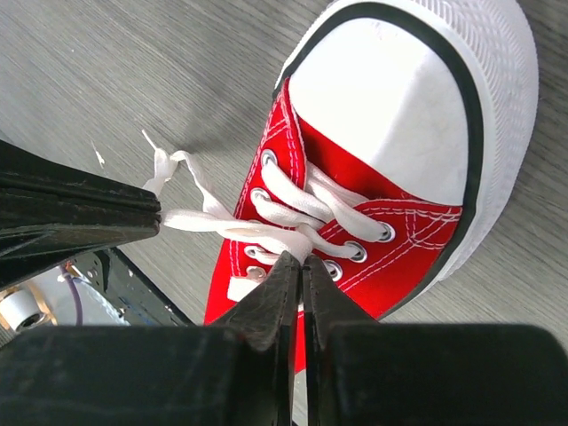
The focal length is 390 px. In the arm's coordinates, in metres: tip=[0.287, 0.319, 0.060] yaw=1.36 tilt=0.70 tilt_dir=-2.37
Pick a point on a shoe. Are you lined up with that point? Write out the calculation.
Shoe: at (390, 151)
Going straight down, the gripper lands at: (358, 209)
Error right in the picture ≈ 0.031 m
Error up in the picture ≈ 0.050 m
Picture right, in the arm's axes = (cos(yaw), sin(yaw)) = (cos(1.36), sin(1.36)) = (0.209, 0.978)
Picture up, in the arm's axes = (-sin(yaw), cos(yaw)) = (-0.978, 0.209)
Move = error right · picture right + error up · picture up = 0.031 · (0.209, 0.978) + 0.050 · (-0.978, 0.209) = (-0.042, 0.041) m
Target = tip + move = (0.287, 0.319) + (-0.042, 0.041) = (0.245, 0.360) m
Distance to move = √((-0.042)² + 0.041²) = 0.059 m
Lined up (within 0.02 m)? 0.059 ≥ 0.02, so no
